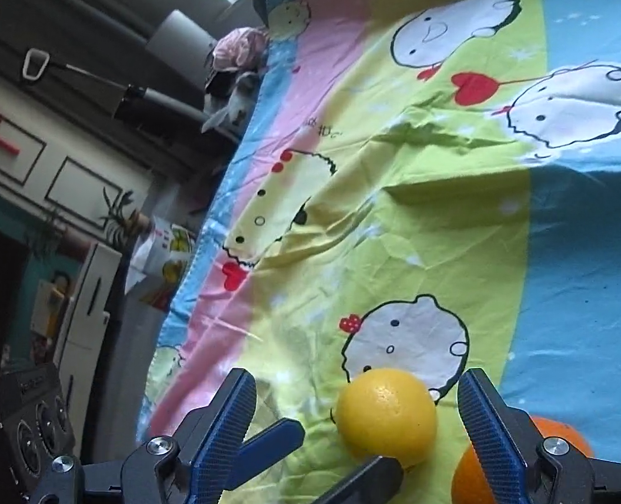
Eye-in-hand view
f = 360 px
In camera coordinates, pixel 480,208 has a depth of 19.4 centimetres.
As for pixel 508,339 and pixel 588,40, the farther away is pixel 588,40.
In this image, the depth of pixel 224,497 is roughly 24.3 centimetres.
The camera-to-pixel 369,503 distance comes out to 9.9 centimetres.
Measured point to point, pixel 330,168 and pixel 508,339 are 23.5 centimetres apart.
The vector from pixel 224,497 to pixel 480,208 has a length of 29.0 centimetres.
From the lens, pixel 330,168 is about 34.5 centimetres away.
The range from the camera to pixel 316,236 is 30.6 centimetres.
